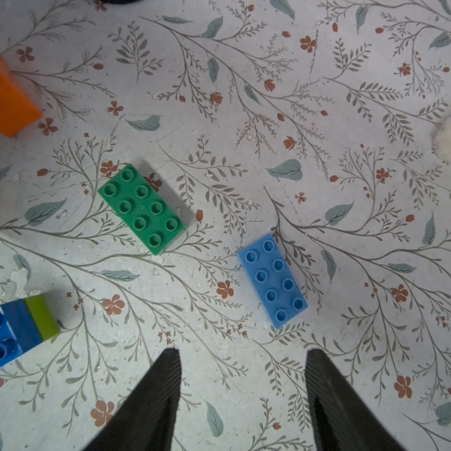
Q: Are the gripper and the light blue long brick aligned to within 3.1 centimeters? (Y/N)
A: N
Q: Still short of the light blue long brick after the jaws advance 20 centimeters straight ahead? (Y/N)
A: N
